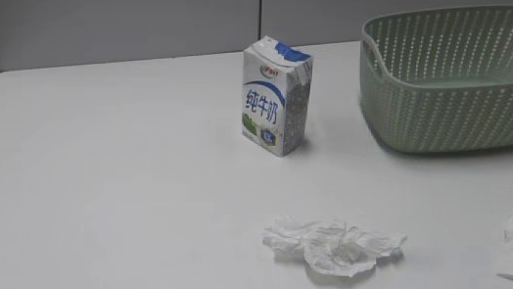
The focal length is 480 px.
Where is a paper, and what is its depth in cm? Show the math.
Location: (337, 249)
Endpoints: (265, 231), (376, 258)
Span in the image = sqrt((376 - 265)^2 + (258 - 231)^2) = 114 px
Physical span: about 10.1 cm
Distance from the camera = focal length * physical span / span in the image = 480 * 10.1 / 114 = 42.5 cm
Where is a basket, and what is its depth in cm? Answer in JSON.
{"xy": [441, 71], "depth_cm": 59.9}
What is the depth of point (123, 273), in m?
0.435
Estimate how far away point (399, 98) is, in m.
0.465
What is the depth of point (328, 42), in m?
0.696
